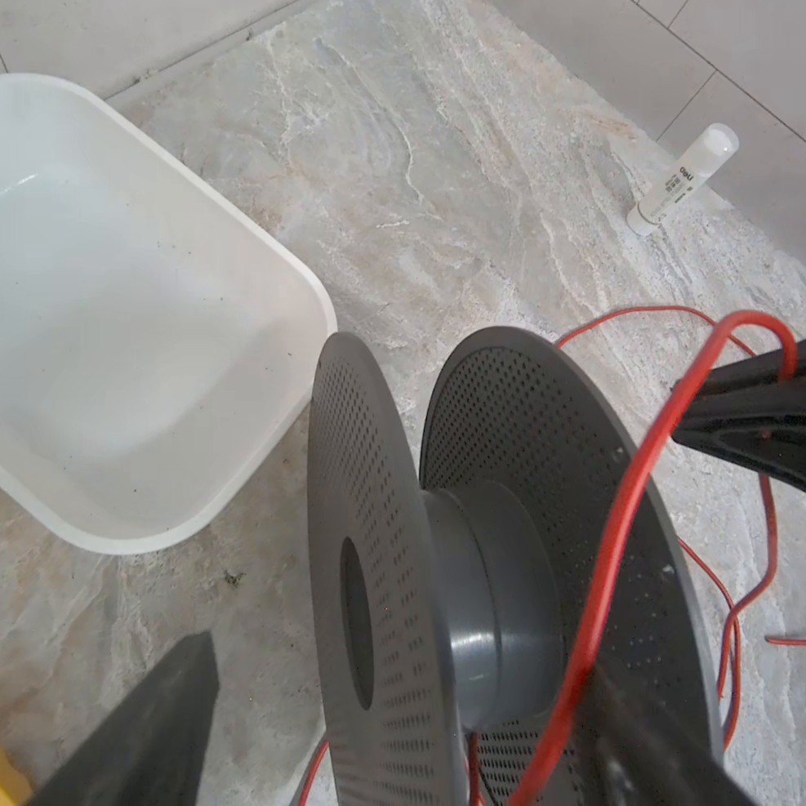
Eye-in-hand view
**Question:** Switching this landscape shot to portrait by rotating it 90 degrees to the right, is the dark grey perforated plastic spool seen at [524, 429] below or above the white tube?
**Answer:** above

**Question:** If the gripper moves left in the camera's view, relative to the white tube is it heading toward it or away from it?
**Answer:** away from it

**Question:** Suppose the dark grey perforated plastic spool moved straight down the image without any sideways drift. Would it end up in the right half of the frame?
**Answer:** yes

